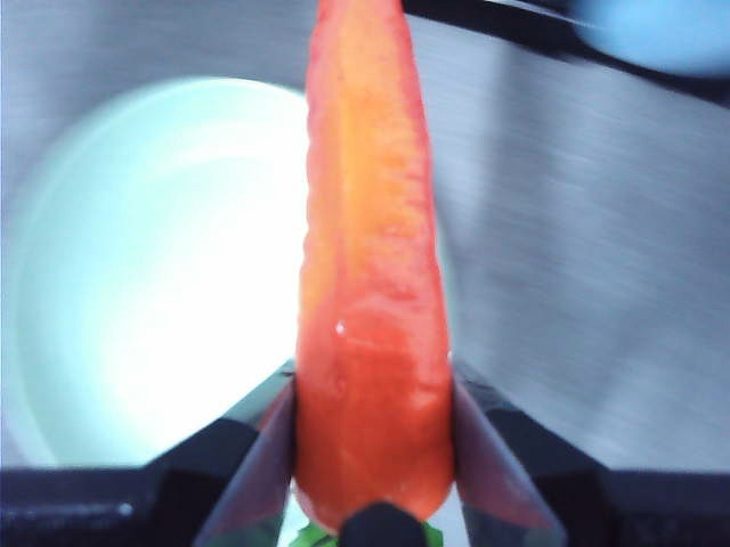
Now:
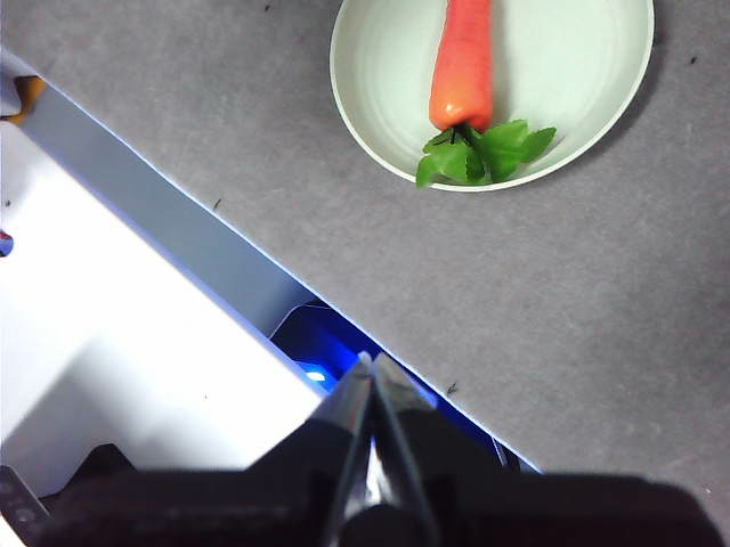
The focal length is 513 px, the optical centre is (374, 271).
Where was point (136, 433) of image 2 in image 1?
out of view
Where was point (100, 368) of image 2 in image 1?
out of view
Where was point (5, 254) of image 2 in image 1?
out of view
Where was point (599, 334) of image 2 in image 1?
out of view
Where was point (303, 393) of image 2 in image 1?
out of view
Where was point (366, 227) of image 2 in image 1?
out of view
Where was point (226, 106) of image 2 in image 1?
out of view
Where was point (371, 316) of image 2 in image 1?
out of view
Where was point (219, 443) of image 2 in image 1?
out of view
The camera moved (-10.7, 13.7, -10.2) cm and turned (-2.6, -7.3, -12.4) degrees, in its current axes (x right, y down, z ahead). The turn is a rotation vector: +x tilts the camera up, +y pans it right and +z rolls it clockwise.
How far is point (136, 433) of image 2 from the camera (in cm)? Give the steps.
Same point in image 1: out of view, so can't triangulate
Depth by eye ≈ 37.5 cm
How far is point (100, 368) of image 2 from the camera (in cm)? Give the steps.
Same point in image 1: out of view, so can't triangulate
Depth by eye ≈ 39.1 cm
